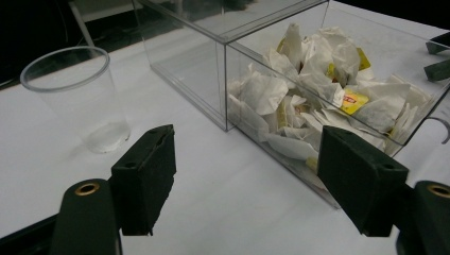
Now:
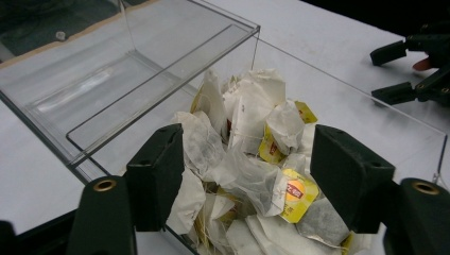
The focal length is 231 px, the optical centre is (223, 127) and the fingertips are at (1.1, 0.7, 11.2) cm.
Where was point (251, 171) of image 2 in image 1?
[320, 77]
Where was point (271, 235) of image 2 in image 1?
[332, 121]
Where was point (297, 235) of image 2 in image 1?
[350, 126]
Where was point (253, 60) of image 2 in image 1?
[322, 24]
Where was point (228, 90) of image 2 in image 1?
[303, 41]
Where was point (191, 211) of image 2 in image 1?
[277, 98]
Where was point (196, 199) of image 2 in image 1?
[282, 90]
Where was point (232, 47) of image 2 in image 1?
[309, 6]
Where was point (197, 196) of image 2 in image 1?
[282, 88]
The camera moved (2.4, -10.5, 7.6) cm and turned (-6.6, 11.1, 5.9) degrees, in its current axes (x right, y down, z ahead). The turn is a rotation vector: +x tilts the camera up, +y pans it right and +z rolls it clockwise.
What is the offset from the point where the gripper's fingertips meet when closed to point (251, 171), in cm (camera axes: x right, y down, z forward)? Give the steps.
In image 1: (320, 77)
Lens distortion: small
Corrected for the turn = (320, 77) rotated by (6.6, -11.1, -5.9) degrees = (266, 45)
Shift in y = 45 − 171 = -126 px
Pixels from centre = 45 − 127 = -82 px
Depth = (focal length × move down − pixels from centre × move ahead) ÷ shift = (231 × (-10.5) − (-82) × 7.6) ÷ (-126) = (-2425.5 − (-623.2)) ÷ (-126) = -1802.3 ÷ (-126) = 14.3 cm
Right of the camera = (x − centre x) × depth ÷ focal length = (251 − 223) × 14.3 ÷ 231 = 1.7 cm
Down from the camera = (y − centre y) × depth ÷ focal length = (171 − 127) × 14.3 ÷ 231 = 2.7 cm
Offset = (right, down, depth) − fingertips = (1.7, 2.7, 14.3) − (1.1, 0.7, 11.2) = (0.6, 2.0, 3.1) cm
Would the fingertips close on that exact spot? no
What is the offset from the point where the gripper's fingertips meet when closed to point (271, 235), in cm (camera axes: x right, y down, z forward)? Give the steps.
In image 1: (332, 121)
Lens distortion: small
Corrected for the turn = (332, 121) rotated by (6.6, -11.1, -5.9) degrees = (280, 87)
Shift in y = 87 − 235 = -148 px
Pixels from centre = 87 − 127 = -40 px
Depth = (focal length × move down − pixels from centre × move ahead) ÷ shift = (231 × (-10.5) − (-40) × 7.6) ÷ (-148) = (-2425.5 − (-304)) ÷ (-148) = -2121.5 ÷ (-148) = 14.3 cm
Right of the camera = (x − centre x) × depth ÷ focal length = (271 − 223) × 14.3 ÷ 231 = 3.0 cm
Down from the camera = (y − centre y) × depth ÷ focal length = (235 − 127) × 14.3 ÷ 231 = 6.7 cm
Offset = (right, down, depth) − fingertips = (3.0, 6.7, 14.3) − (1.1, 0.7, 11.2) = (1.9, 6.0, 3.1) cm
Would the fingertips close on that exact spot? no
